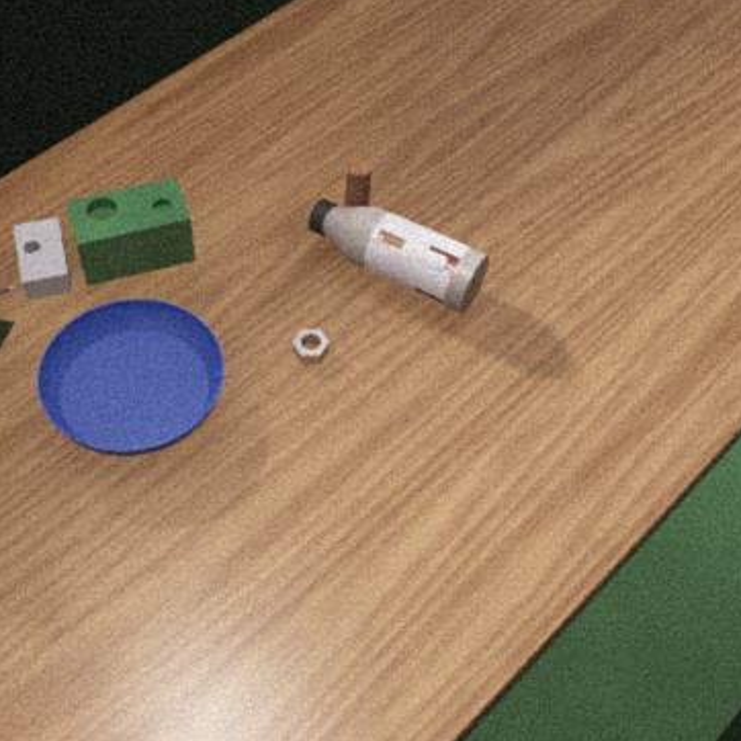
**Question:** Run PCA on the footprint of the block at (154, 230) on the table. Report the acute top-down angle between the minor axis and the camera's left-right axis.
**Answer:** 66 deg

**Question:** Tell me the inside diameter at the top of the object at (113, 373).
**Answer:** 14 centimeters

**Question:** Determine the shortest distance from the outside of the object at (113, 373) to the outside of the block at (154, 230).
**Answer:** 5 centimeters

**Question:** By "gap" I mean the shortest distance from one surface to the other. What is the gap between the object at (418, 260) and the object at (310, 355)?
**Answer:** 7 centimeters

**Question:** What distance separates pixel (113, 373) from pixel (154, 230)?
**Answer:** 13 centimeters

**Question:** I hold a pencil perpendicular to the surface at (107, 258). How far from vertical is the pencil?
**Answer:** 90 deg

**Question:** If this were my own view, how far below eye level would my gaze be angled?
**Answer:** 54 deg

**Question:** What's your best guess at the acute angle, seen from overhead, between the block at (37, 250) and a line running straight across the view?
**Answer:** 73 deg

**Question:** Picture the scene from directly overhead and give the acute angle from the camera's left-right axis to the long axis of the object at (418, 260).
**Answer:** 29 deg

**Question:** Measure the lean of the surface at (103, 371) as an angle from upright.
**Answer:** 90 deg

